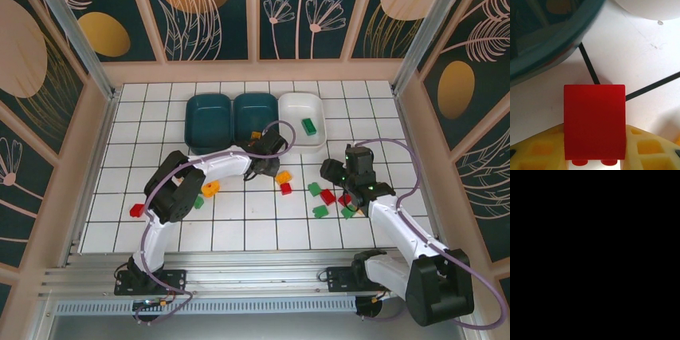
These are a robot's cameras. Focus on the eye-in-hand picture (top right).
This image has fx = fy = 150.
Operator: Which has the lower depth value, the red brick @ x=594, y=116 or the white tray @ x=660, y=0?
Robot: Closer: the red brick
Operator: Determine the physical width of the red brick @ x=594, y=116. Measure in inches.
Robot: Just about 1.2 inches.
